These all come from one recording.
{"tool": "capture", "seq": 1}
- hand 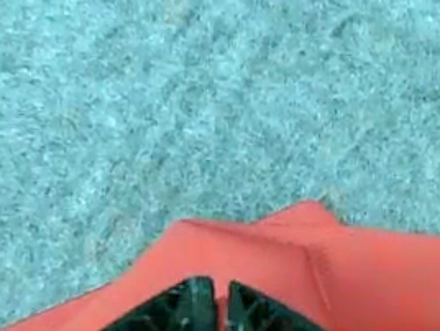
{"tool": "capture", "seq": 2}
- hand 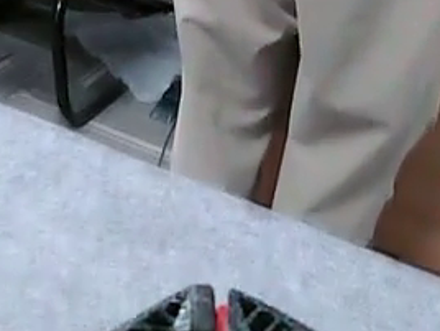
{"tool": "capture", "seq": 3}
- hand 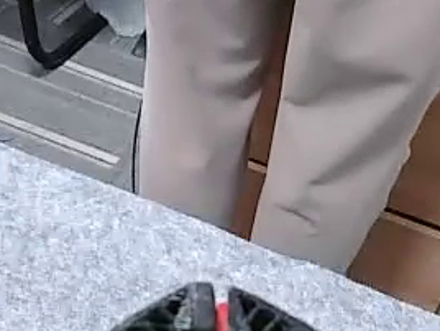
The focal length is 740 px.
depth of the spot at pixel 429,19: 50.0 centimeters
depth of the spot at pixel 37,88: 172.9 centimeters
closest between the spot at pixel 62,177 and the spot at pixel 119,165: the spot at pixel 62,177
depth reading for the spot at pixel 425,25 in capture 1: 20.1 centimeters
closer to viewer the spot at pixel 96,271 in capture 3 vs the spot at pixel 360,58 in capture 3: the spot at pixel 96,271 in capture 3
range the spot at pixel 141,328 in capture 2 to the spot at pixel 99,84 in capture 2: 211.2 centimeters
